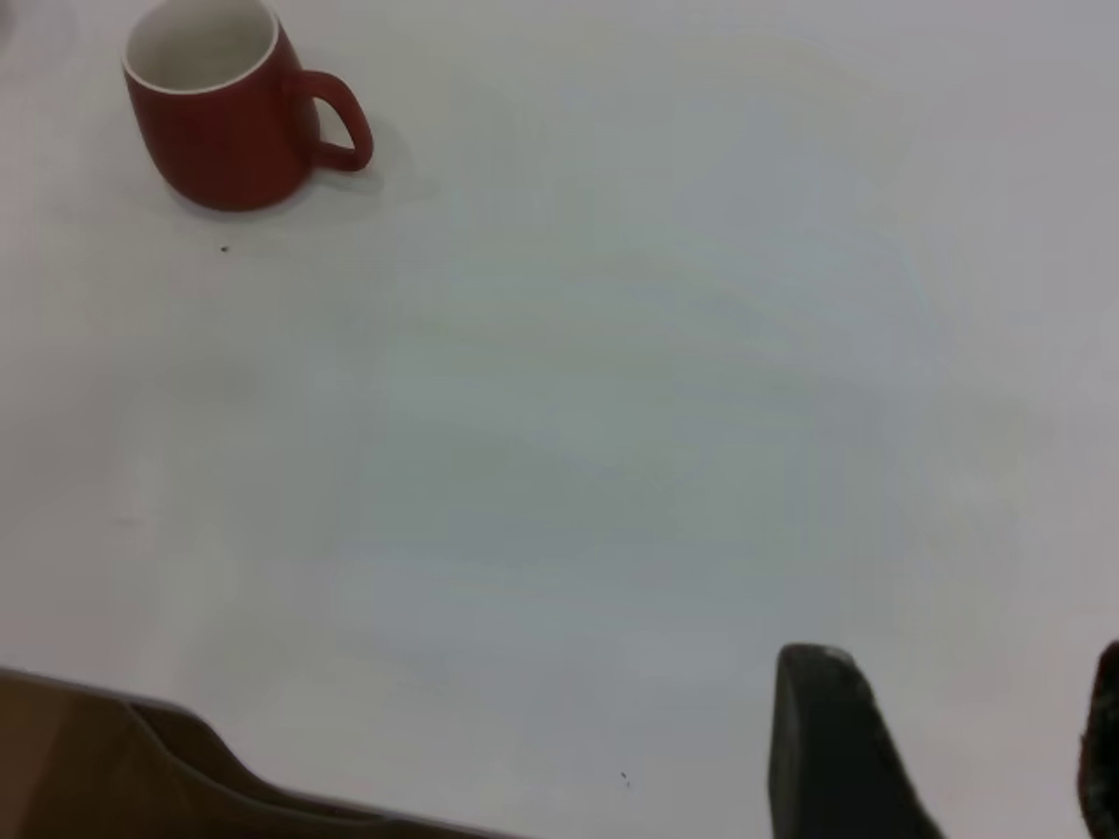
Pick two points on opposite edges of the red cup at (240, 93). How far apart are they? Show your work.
Real size ≈ 9.0 cm
Edges: (141, 133), (302, 69)
Size in the image = √((302 − 141)² + (133 − 69)²) = 173 px
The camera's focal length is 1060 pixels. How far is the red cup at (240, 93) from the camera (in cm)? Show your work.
Distance = focal length × real size / size in the image = 1060 × 9.0 / 173 = 55.1 cm
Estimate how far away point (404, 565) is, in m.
0.492
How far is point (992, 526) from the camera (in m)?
0.493
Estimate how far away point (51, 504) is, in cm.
51.3
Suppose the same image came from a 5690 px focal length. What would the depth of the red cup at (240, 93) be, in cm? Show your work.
Distance = focal length × real size / size in the image = 5690 × 9.0 / 173 = 296.0 cm
